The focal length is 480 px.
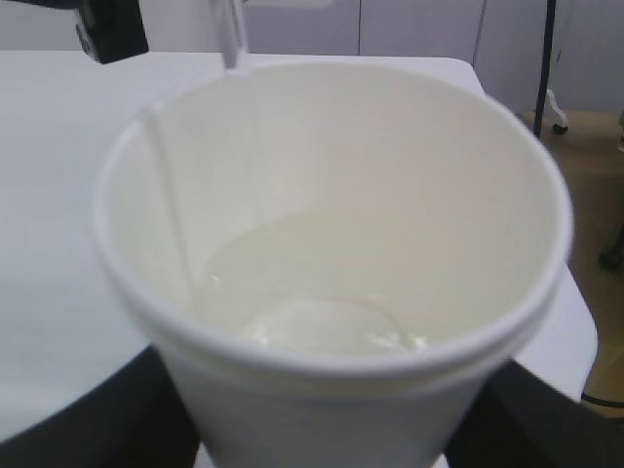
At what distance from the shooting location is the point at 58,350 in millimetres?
184

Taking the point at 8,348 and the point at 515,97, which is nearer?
the point at 8,348

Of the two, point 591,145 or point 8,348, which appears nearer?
point 8,348

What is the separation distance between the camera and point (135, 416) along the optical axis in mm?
67

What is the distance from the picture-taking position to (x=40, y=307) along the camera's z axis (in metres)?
0.20

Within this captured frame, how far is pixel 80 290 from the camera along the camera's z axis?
21.1cm

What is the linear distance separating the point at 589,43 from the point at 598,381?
1109mm

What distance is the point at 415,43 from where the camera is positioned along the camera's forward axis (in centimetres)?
136.1

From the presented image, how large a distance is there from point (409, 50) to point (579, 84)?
2.097ft

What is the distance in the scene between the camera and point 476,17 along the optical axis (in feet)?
4.35

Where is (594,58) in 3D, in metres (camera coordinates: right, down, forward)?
(0.895, -0.505, 1.535)

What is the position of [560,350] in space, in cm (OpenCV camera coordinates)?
(9.8, 5.2, 19.0)

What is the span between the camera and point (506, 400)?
0.07 m

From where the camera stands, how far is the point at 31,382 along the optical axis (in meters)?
0.17

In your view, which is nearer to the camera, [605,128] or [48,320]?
[48,320]

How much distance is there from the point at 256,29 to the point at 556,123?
3.388 ft

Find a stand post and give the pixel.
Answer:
[547,58]

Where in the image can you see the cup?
(331, 147)

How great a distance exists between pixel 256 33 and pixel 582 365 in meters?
1.31
